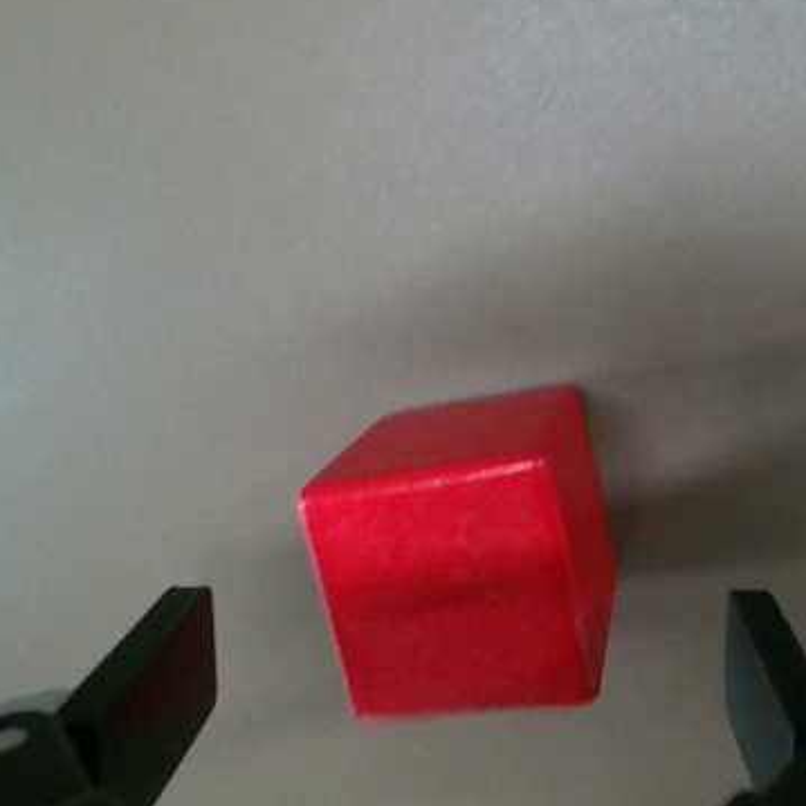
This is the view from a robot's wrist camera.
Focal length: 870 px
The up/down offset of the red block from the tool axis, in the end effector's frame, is 2 centimeters up.
